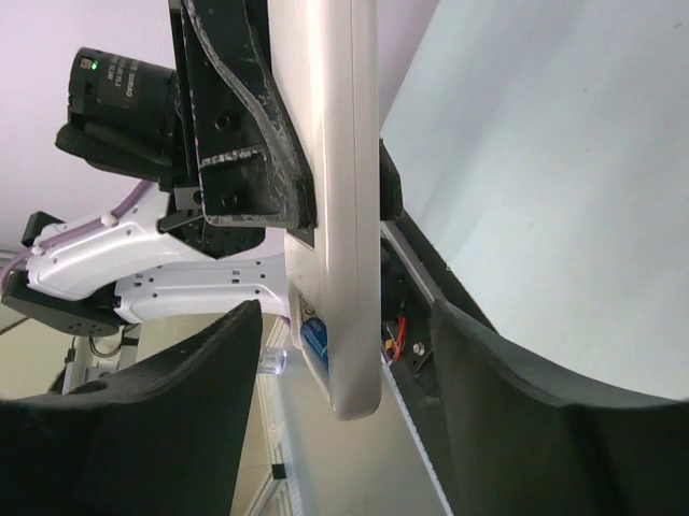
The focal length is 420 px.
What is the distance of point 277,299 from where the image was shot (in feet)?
1.480

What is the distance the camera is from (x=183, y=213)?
11.81 inches

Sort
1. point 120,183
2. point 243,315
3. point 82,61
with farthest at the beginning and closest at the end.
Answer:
point 120,183 → point 82,61 → point 243,315

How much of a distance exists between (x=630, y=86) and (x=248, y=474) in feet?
3.145

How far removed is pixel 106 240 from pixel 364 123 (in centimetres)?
31.6

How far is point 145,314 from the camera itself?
0.444m

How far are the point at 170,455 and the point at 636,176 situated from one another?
0.352 metres

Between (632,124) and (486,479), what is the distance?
0.329m

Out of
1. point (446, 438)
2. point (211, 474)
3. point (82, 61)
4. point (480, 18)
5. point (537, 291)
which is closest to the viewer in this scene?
point (211, 474)

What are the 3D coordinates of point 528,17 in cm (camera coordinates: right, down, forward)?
(18.6, -25.3, 43.3)

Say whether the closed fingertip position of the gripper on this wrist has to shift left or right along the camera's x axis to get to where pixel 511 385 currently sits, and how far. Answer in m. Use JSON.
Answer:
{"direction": "right", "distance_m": 0.031}

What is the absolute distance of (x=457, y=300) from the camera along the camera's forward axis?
0.468 meters

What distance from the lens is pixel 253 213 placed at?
146 millimetres

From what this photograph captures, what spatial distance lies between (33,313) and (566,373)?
18.06 inches

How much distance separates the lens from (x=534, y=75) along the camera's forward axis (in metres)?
0.412

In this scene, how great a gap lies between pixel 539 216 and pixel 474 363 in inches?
12.64

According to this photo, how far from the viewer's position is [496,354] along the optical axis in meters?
0.094

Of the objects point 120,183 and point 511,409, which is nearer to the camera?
point 511,409

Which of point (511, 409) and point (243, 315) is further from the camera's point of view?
point (243, 315)

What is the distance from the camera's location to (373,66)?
0.095 metres

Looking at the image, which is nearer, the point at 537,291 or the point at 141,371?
the point at 141,371

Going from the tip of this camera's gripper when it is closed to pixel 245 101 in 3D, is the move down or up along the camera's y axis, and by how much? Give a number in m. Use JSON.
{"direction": "up", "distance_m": 0.064}

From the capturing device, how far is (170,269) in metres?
0.451

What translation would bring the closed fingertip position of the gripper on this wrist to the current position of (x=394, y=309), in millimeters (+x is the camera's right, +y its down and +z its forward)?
(58, 44, 380)

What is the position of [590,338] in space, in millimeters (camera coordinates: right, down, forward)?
(185, 60, 321)

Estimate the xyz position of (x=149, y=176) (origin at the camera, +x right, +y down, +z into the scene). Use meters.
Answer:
(-0.127, -0.053, 0.265)

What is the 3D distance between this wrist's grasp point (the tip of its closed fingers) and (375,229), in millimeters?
53
